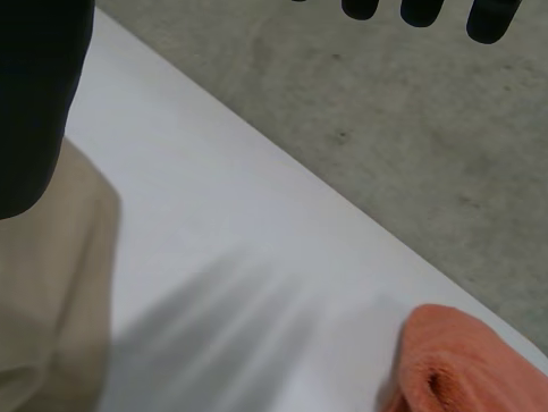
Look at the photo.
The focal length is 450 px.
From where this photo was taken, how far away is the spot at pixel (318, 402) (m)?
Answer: 0.305 m.
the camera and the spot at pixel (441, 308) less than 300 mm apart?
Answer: No.
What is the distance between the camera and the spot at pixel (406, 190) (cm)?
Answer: 67.0 cm.
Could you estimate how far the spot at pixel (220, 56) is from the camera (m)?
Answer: 0.727 m.
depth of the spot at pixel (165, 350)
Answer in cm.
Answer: 26.7 cm.
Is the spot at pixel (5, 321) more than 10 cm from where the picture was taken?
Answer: Yes.
